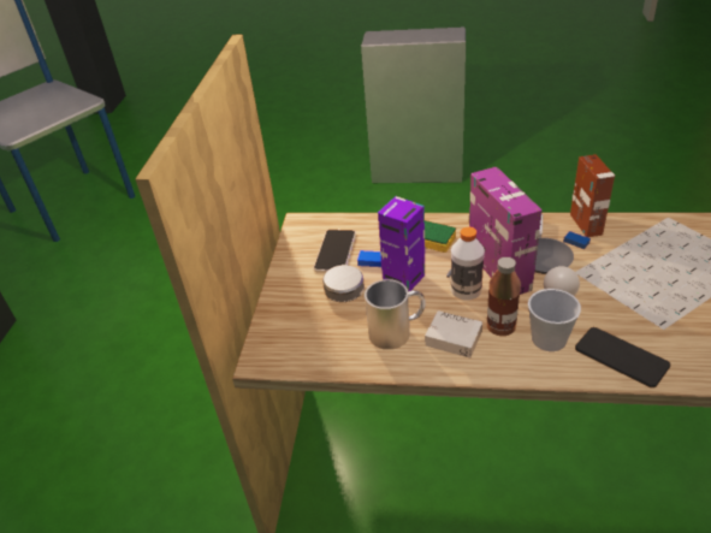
Question: camera to the mug seen at (391, 320) distance pls
Use m. No need to be exact. Leave out the unit.
Answer: 1.2

Question: Based on this photo, what's the distance between the phone seen at (623, 356) and the mug seen at (391, 320) in m? No need to be exact. Leave out the unit.
Answer: 0.4

Question: Depth of the surface at (412, 75) from the viewer in m? No need to be exact. Leave out the unit.
Answer: 2.5

Question: Compute the depth of the box seen at (454, 333) in camera coordinates. Use m. No need to be exact. Leave out the unit.
Answer: 1.2

Question: Work out how far the phone seen at (623, 356) is from the camera's viewpoint. Use m. No need to be exact. Leave out the unit.
Answer: 1.2

Question: Where along the depth axis is the surface at (667, 276), counting from the camera in m? No need to be exact. Leave out the unit.
Answer: 1.3

Question: Estimate how far from the lens the surface at (630, 297) is. Use m. No need to be exact. Leave out the unit.
Answer: 1.3

Question: Can you estimate how far the surface at (466, 197) is from the surface at (331, 313) in m? No need to be exact. Leave out the unit.
Answer: 1.5

